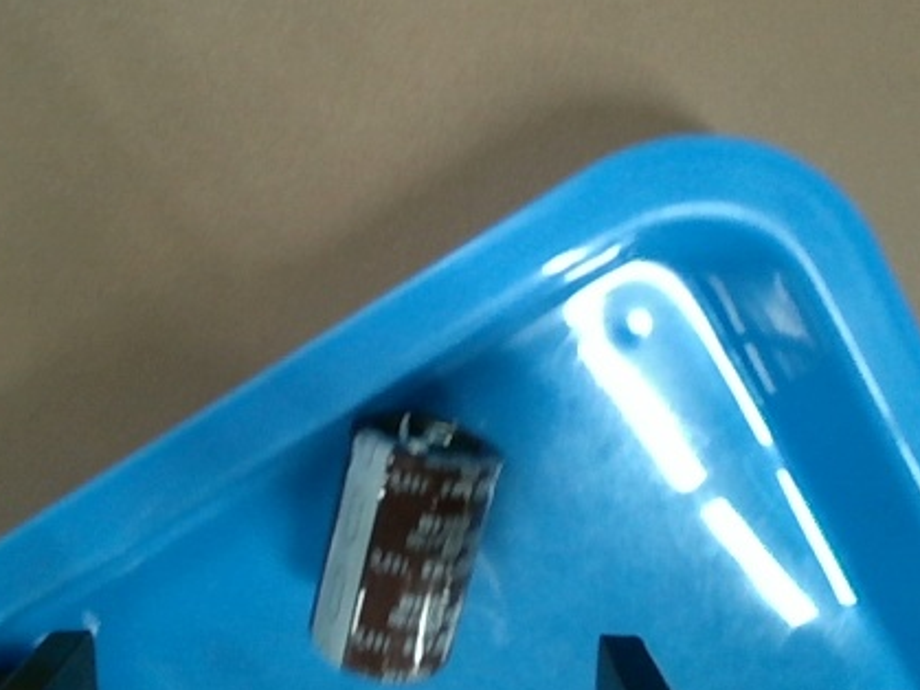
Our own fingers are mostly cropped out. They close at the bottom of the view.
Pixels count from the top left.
Question: In this image, is the capacitor at pixel 420,477 less than 20 millimeters from the tips of the fingers? Return a boolean.
Answer: false

